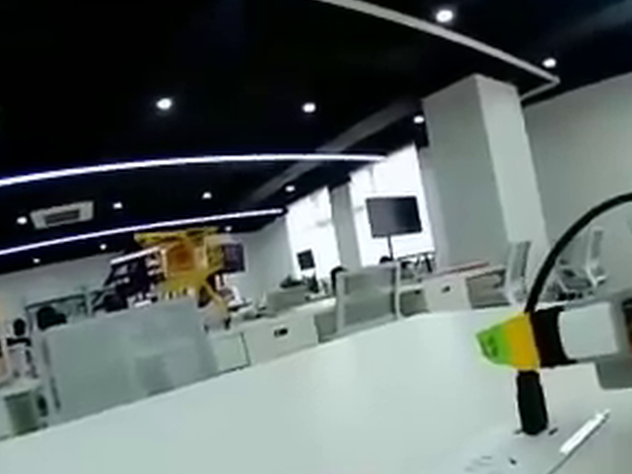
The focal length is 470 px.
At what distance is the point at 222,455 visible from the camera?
332 millimetres

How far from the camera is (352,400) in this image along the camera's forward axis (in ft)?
1.34

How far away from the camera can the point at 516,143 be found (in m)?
4.12

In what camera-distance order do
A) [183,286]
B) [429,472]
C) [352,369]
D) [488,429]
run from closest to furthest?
[429,472] → [488,429] → [352,369] → [183,286]

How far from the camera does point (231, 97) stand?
13.970 feet

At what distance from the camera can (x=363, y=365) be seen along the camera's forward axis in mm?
570

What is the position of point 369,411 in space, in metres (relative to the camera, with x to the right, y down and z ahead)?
(0.040, 0.143, 0.365)

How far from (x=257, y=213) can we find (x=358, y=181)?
142.4 centimetres

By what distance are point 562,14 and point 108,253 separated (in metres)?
6.70

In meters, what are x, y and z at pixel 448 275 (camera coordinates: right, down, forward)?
(0.866, 0.250, 2.931)

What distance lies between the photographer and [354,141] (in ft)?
18.49

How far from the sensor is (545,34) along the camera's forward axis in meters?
3.53

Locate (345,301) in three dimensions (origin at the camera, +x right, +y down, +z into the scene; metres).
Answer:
(0.154, 0.338, 2.435)

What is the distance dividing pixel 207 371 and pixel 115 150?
427.9 centimetres

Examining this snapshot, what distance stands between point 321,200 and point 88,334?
503.2 centimetres

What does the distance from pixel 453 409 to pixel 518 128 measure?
14.649 feet

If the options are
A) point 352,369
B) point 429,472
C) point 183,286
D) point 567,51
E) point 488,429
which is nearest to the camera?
point 429,472

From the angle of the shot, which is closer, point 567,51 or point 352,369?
point 352,369

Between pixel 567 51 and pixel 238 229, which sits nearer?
pixel 567 51

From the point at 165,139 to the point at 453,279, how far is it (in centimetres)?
349.1

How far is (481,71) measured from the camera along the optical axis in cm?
427.5

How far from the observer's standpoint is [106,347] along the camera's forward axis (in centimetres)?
108.8
